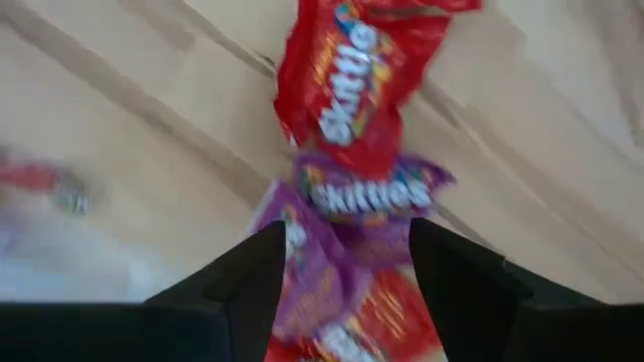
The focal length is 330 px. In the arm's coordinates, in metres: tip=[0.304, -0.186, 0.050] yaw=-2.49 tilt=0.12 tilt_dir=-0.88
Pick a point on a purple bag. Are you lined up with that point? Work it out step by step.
Purple bag: at (367, 196)
Spot straight below the gripper: (344, 201)
Offset right in the picture ≈ 0.010 m
Offset up in the picture ≈ 0.002 m
Picture right, in the arm's axes = (cos(yaw), sin(yaw)) = (cos(-2.49), sin(-2.49)) = (-0.795, -0.606)
Picture up, in the arm's axes = (-sin(yaw), cos(yaw)) = (0.606, -0.795)
Move = offset right × picture right + offset up × picture up = 0.010 × (-0.795, -0.606) + 0.002 × (0.606, -0.795) = (-0.007, -0.008) m
Target = tip + move = (0.304, -0.186) + (-0.007, -0.008) = (0.297, -0.194) m
Length of the move = √((-0.007)² + (-0.008)²) = 0.011 m
Lined up (within 0.02 m)? 0.011 < 0.02, so yes
